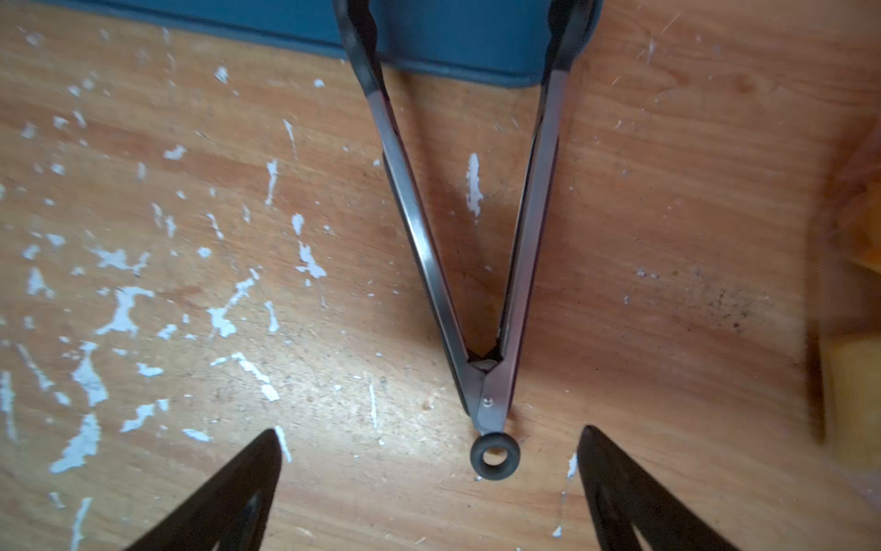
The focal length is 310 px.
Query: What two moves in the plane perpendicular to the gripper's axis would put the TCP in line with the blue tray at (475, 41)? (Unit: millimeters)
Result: Go 20 millimeters right and 113 millimeters up.
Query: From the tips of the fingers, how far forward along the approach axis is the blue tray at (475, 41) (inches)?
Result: 4.6 inches along the approach axis.
